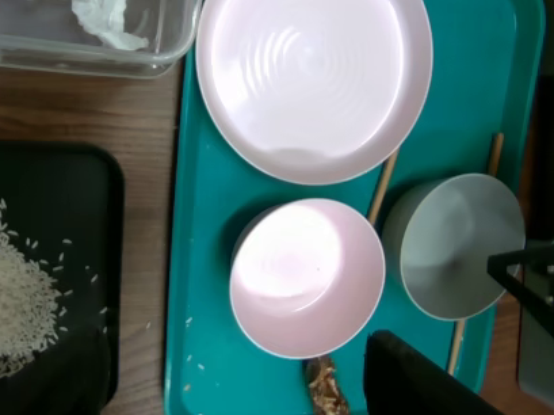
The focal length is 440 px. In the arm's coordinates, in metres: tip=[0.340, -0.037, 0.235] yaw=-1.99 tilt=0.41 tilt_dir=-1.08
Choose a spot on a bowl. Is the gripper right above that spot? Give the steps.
Bowl: at (308, 265)
Going straight down, the gripper lands at: (153, 192)
Gap right in the image ≈ 0.124 m
Gap up in the image ≈ -0.061 m
Image right, in the arm's axes = (cos(yaw), sin(yaw)) = (cos(-1.99), sin(-1.99)) = (-0.407, -0.913)
Image up, in the arm's axes = (-sin(yaw), cos(yaw)) = (0.913, -0.407)
Move = gap right · image right + gap up · image up = 0.124 · (-0.407, -0.913) + (-0.061) · (0.913, -0.407) = (-0.106, -0.088) m
New position = tip + move = (0.340, -0.037) + (-0.106, -0.088) = (0.234, -0.125) m
Distance to move = √((-0.106)² + (-0.088)²) = 0.138 m
Lined up (within 0.02 m)? 0.138 ≥ 0.02, so no
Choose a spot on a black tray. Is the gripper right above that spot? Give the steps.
Black tray: at (57, 181)
Going straight down, the gripper lands at: (153, 192)
Gap right in the image ≈ -0.066 m
Gap up in the image ≈ 0.010 m
Image right, in the arm's axes = (cos(yaw), sin(yaw)) = (cos(-1.99), sin(-1.99)) = (-0.407, -0.913)
Image up, in the arm's axes = (-sin(yaw), cos(yaw)) = (0.913, -0.407)
Move = gap right · image right + gap up · image up = -0.066 · (-0.407, -0.913) + 0.010 · (0.913, -0.407) = (0.036, 0.056) m
New position = tip + move = (0.340, -0.037) + (0.036, 0.056) = (0.376, 0.019) m
Distance to move = √(0.036² + 0.056²) = 0.067 m
Lined up (within 0.02 m)? 0.067 ≥ 0.02, so no
